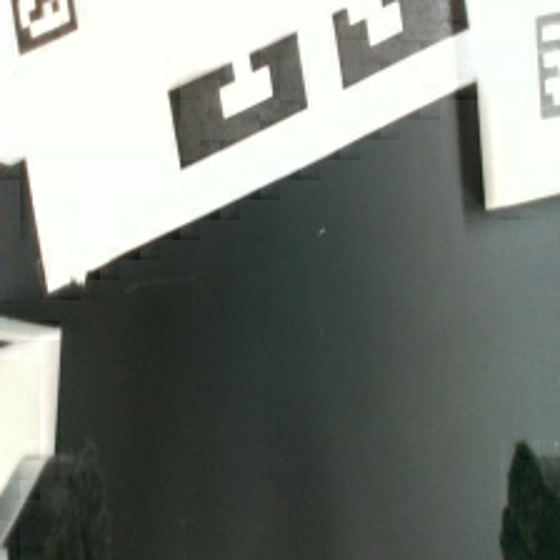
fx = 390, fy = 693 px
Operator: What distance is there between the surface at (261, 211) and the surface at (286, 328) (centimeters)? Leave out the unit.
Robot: 2.6
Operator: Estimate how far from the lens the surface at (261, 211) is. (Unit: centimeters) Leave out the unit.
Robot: 14.5
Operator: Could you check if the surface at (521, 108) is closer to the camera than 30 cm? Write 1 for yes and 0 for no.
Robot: 1
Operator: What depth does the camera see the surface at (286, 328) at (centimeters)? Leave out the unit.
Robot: 14.6
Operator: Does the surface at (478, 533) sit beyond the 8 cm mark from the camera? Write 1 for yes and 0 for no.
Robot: 1
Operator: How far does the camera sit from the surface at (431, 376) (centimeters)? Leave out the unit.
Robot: 14.8
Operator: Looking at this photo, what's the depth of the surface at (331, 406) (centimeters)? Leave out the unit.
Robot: 14.7
